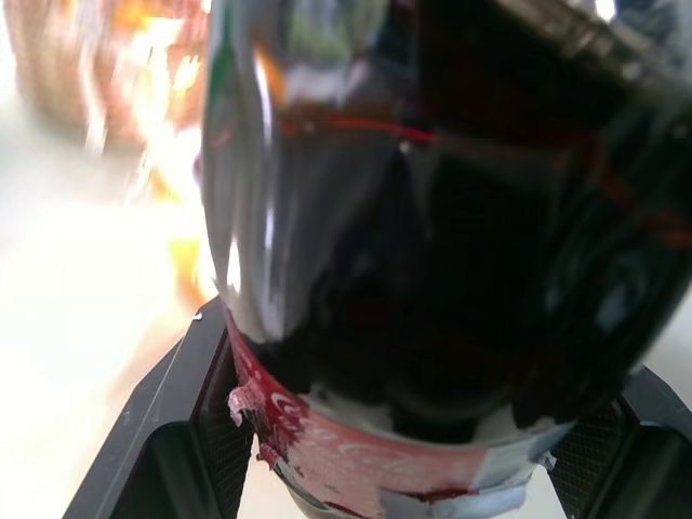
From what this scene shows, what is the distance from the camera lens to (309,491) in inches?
2.59

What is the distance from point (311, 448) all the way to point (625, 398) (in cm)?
4.9

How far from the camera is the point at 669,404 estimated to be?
65mm

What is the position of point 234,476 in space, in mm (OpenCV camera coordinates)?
(-19, 37, 73)

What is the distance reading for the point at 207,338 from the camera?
2.87 inches

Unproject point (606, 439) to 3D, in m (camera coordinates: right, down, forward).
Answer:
(0.041, 0.028, 0.066)

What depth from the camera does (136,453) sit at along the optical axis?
57mm

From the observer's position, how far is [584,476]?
6.8 centimetres

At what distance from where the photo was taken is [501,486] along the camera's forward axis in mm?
61

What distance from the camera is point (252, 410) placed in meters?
0.07

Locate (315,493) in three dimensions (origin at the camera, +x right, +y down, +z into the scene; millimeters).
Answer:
(-5, 36, 65)

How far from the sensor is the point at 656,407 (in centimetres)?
6.4

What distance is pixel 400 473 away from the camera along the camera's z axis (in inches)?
2.26
